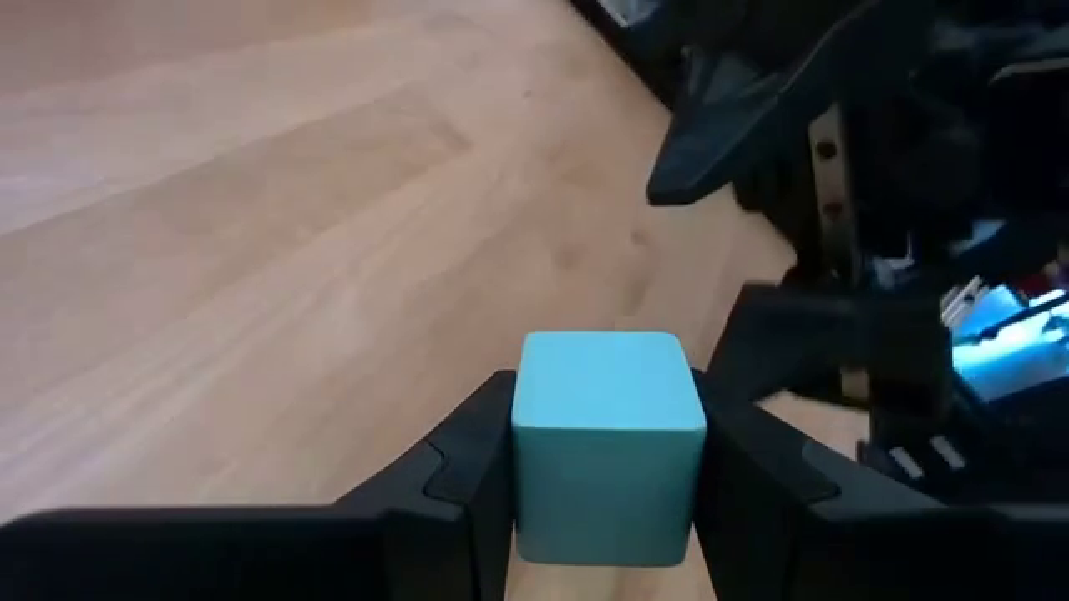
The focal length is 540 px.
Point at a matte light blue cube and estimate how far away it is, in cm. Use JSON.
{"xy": [607, 406], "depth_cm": 8.8}
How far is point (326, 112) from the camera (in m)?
0.265
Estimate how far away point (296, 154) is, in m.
0.241
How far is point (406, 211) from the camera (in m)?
0.265
